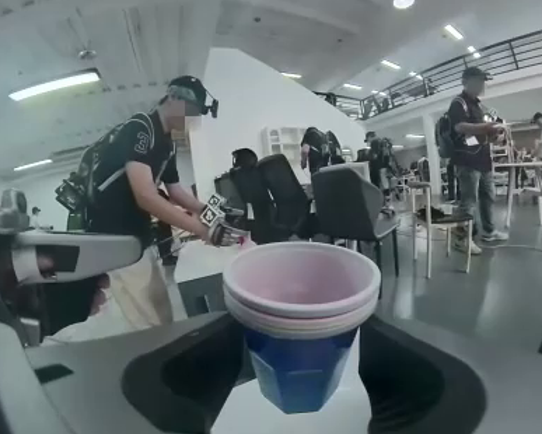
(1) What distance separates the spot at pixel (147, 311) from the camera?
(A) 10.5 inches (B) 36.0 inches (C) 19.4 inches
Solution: B
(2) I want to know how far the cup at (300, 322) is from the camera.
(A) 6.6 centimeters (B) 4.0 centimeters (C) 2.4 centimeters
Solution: A
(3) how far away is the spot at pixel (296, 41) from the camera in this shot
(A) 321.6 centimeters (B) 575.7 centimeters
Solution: B
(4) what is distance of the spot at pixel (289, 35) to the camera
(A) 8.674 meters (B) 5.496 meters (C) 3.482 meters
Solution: B
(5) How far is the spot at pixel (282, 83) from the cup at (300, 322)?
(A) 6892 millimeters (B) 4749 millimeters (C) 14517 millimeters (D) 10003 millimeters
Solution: B
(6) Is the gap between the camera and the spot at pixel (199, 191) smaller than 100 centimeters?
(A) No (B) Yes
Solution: A
